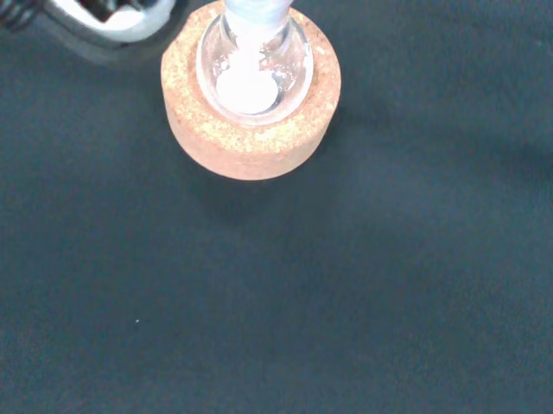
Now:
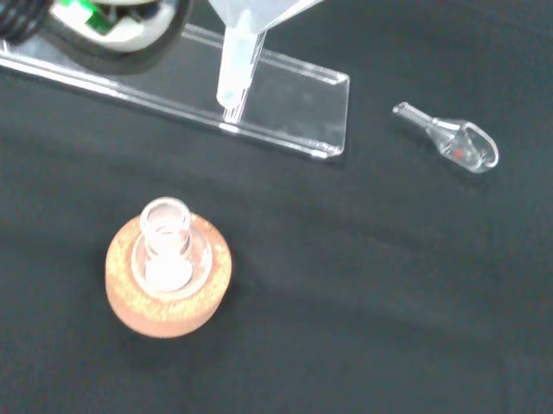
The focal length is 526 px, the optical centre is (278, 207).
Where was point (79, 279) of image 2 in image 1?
[132, 104]
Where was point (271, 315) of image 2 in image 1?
[397, 150]
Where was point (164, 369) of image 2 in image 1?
[253, 221]
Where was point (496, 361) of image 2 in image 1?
out of view
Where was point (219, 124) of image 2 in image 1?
out of view
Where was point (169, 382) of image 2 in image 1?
[262, 237]
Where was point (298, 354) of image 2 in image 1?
[437, 203]
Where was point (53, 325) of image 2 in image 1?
[101, 163]
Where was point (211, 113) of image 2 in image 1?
out of view
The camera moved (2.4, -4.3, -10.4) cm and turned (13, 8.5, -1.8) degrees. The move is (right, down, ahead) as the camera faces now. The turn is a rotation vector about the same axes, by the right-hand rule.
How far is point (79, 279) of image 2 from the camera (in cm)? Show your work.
Match in image 1: (132, 104)
Lens distortion: small
With the camera's turn undone = (132, 104) rotated by (-13, -8.5, 1.8) degrees = (49, 217)
Disparity in y = 217 − 279 = -62 px
Pixels from centre = 217 − 207 = 10 px
Depth = (focal length × move down − pixels from centre × move ahead) / disparity = (526 × (-4.3) − 10 × (-10.4)) / (-62) = (-2261.8 − (-104)) / (-62) = -2157.8 / (-62) = 34.8 cm
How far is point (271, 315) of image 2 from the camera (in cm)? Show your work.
Match in image 1: (397, 150)
Lens distortion: small
With the camera's turn undone = (397, 150) rotated by (-13, -8.5, 1.8) degrees = (317, 272)
Disparity in x = 317 − 271 = 46 px
Pixels from centre = 317 − 278 = 39 px
Depth = (focal length × move right − pixels from centre × move ahead) / disparity = (526 × 2.4 − 39 × (-10.4)) / 46 = (1262.4 − (-405.6)) / 46 = 1668 / 46 = 36.3 cm
